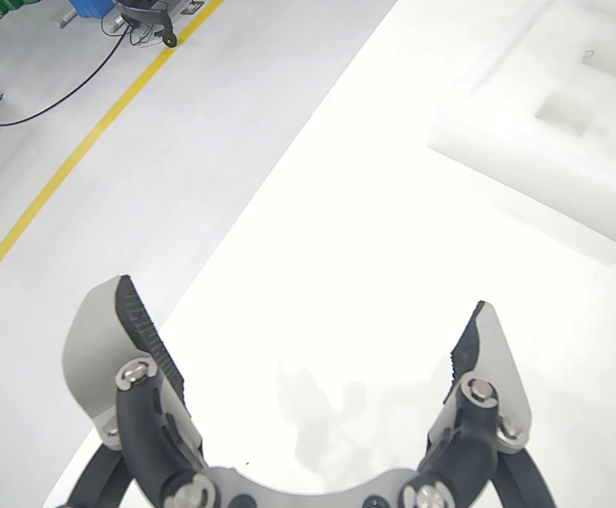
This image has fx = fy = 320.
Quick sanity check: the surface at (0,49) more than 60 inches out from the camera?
yes
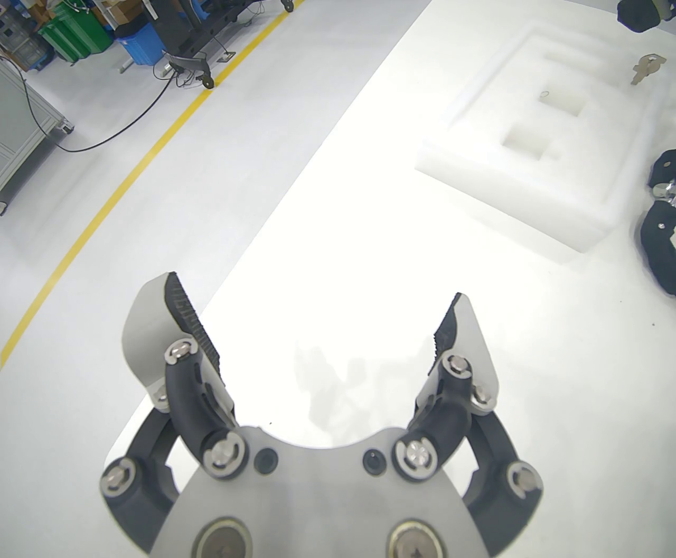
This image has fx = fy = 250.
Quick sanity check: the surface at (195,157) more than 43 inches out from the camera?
yes
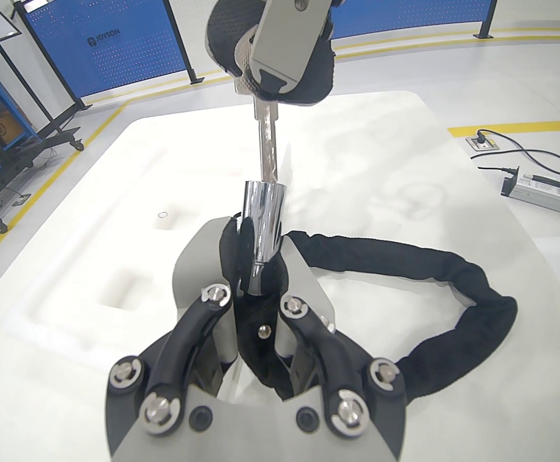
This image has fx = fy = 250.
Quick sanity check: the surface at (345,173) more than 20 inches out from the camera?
no
